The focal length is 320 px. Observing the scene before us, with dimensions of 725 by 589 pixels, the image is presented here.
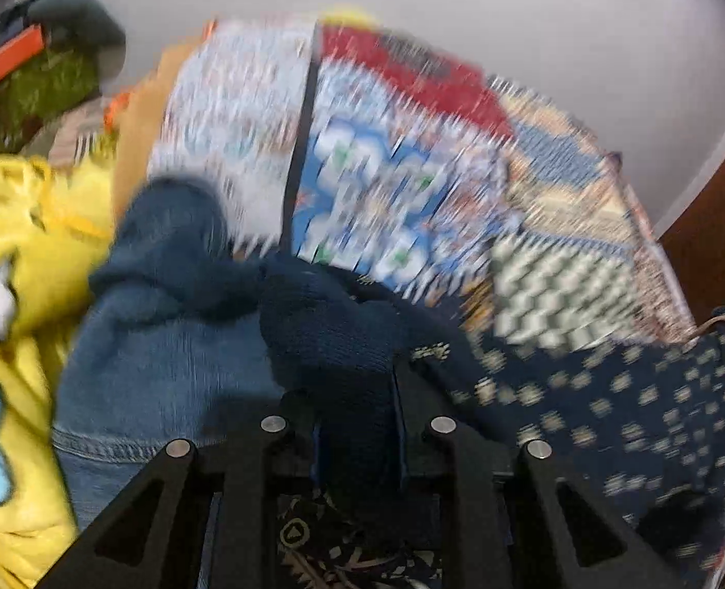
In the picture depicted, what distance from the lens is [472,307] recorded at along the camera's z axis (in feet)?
0.696

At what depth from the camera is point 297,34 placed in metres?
0.218

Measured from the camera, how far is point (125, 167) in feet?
0.496

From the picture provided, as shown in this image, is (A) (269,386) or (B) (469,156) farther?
(B) (469,156)

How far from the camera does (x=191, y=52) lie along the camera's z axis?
17.1 cm

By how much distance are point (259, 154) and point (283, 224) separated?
0.051 m

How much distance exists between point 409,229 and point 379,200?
0.039 meters

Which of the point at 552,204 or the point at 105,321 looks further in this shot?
the point at 552,204

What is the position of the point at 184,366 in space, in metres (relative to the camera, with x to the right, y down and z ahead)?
(-0.095, 0.039, 0.147)

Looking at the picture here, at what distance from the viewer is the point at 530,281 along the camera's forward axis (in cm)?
21.2

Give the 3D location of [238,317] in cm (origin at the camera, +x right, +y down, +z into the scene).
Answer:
(-7.3, 1.4, 17.7)

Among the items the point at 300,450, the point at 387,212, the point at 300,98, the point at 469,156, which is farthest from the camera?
the point at 469,156

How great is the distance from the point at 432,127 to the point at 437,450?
0.896 ft

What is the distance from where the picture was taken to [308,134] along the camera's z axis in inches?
7.65

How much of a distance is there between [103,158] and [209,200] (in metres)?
0.120

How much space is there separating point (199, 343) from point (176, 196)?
0.081 m

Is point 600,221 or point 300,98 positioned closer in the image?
point 300,98

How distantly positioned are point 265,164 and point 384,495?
0.193 meters

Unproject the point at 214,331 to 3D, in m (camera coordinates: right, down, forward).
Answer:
(-0.084, 0.022, 0.165)

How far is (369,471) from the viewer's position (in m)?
0.089

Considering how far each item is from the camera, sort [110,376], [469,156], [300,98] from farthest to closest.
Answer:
[469,156] → [300,98] → [110,376]

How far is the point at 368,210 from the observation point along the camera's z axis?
23.0 centimetres

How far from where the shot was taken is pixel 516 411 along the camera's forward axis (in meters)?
0.132
